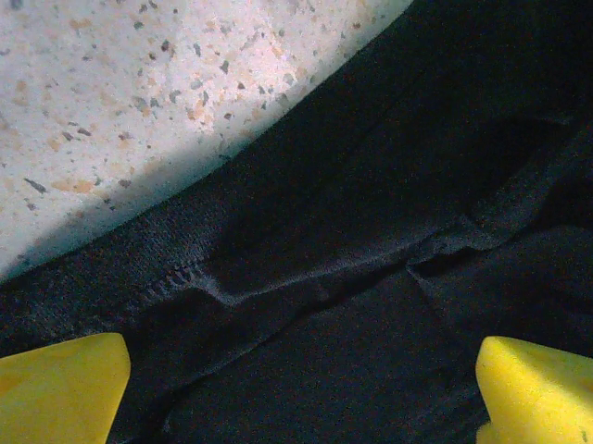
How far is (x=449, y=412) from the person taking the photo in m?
0.220

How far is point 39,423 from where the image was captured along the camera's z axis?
0.211ft

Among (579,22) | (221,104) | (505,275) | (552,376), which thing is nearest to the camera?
(552,376)

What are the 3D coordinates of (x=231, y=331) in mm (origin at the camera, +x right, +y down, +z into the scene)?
(-21, 36, 116)

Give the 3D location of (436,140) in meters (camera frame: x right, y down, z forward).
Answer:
(0.043, -0.025, 0.111)

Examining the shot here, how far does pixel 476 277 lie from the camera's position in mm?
132

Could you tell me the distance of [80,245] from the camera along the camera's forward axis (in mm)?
89

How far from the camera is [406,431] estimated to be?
210 millimetres

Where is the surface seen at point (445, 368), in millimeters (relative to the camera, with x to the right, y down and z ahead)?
(80, 79, 192)

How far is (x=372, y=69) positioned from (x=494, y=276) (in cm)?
9.3

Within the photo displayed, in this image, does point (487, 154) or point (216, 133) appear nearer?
point (216, 133)

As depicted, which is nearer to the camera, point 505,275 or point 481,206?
point 481,206

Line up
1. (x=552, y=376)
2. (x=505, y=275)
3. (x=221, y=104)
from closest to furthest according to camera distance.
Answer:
1. (x=552, y=376)
2. (x=221, y=104)
3. (x=505, y=275)

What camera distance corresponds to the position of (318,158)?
9.7 centimetres

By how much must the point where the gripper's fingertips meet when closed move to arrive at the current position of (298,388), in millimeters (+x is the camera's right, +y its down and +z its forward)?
(0, 33, 53)

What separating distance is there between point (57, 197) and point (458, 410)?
244 millimetres

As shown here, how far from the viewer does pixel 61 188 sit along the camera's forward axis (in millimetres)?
82

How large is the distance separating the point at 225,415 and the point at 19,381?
3.19 inches

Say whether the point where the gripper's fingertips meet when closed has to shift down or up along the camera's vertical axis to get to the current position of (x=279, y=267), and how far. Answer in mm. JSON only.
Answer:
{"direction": "up", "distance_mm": 21}

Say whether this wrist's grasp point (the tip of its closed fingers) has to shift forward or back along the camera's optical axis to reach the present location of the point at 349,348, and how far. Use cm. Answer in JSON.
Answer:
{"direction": "forward", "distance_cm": 5.4}

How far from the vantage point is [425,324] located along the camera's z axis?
0.520 ft

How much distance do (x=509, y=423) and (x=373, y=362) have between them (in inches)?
3.24

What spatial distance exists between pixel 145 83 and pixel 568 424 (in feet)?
0.351

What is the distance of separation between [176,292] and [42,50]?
0.064 m

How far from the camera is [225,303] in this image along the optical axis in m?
0.108

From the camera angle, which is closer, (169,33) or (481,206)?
(169,33)

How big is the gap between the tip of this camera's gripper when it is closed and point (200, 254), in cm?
3.7
